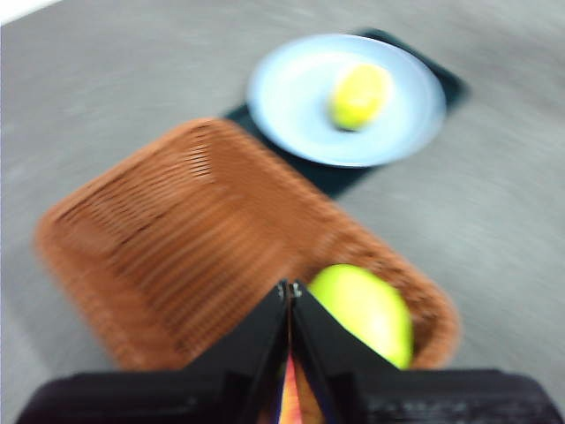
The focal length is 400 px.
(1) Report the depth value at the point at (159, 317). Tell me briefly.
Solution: 336 millimeters or so.
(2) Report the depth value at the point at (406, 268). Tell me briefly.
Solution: 302 millimeters or so.
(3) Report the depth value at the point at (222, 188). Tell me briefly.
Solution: 406 millimeters or so.
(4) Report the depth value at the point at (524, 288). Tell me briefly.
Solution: 356 millimeters or so.
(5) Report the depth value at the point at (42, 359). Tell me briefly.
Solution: 334 millimeters or so.
